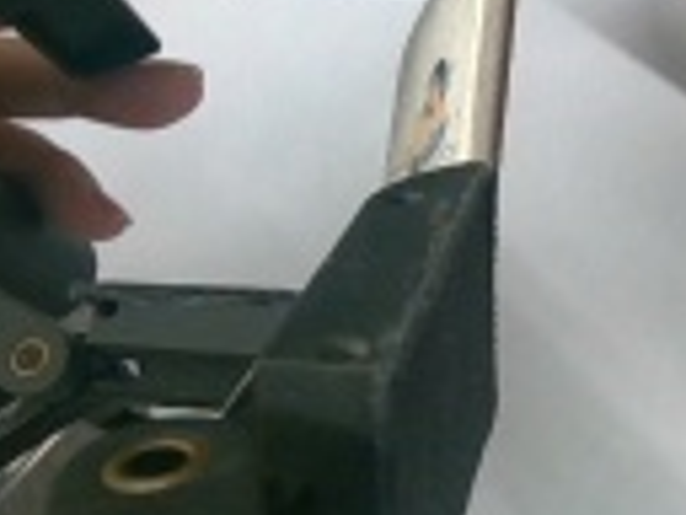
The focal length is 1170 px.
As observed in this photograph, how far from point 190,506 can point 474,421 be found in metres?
0.031

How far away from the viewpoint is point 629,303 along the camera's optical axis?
25.1 centimetres

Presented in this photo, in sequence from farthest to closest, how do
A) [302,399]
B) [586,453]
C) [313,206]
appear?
[313,206] > [586,453] > [302,399]

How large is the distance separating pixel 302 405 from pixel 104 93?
175 millimetres

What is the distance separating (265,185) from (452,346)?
27.9 centimetres

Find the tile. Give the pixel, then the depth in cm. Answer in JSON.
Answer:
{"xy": [452, 45], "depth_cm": 16.5}

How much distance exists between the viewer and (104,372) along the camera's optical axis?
16.9 cm

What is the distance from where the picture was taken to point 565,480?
24.3 cm

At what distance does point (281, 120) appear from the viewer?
0.371m

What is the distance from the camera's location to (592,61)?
0.959 feet

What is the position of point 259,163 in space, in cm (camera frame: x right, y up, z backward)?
(-2.3, 2.8, -36.8)

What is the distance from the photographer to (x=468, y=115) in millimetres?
151

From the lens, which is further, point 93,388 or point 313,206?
point 313,206

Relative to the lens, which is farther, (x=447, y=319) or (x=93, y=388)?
(x=93, y=388)

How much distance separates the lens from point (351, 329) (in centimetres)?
7.5

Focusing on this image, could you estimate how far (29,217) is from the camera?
25.5 centimetres

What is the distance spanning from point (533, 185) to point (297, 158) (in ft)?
0.301

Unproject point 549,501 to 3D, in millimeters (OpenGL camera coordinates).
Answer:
(43, -51, -244)
